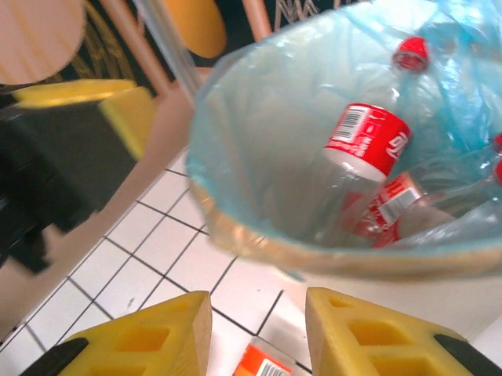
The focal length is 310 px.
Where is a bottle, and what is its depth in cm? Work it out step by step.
Position in the image: (366, 142)
Opposite edges: (338, 122), (397, 158)
Span in pixels = sqrt((397 - 338)^2 + (158 - 122)^2) = 69 px
True span: about 5.8 cm
Distance = focal length * true span / span in pixels = 310 * 5.8 / 69 = 26.1 cm
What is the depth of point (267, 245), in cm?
14.8
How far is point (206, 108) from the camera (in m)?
0.250
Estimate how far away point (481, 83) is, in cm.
24.8
